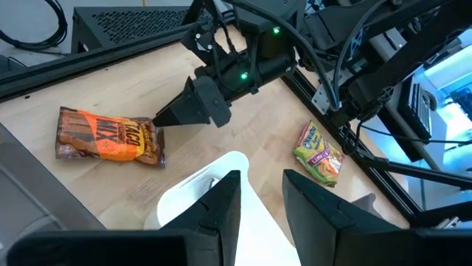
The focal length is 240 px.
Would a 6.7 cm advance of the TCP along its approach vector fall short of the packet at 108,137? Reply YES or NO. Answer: YES
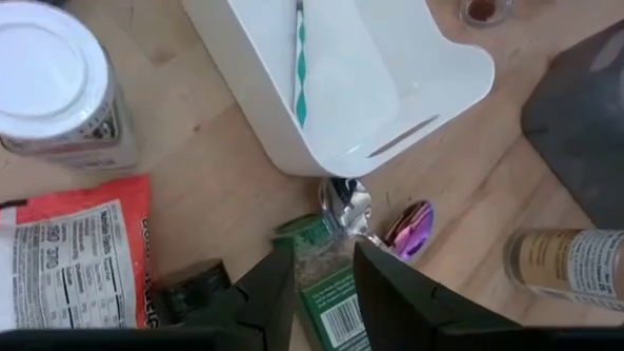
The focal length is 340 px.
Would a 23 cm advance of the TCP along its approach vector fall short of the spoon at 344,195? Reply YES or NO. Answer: NO
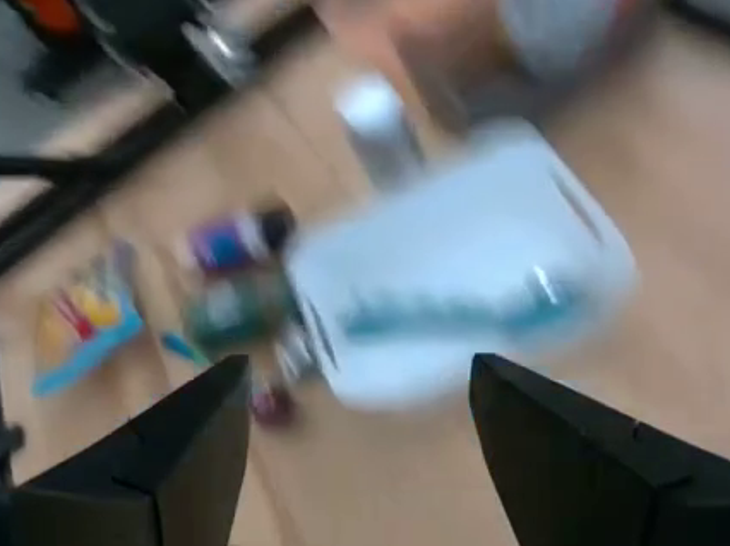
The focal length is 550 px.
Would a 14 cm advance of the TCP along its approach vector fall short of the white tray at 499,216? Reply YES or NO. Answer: YES
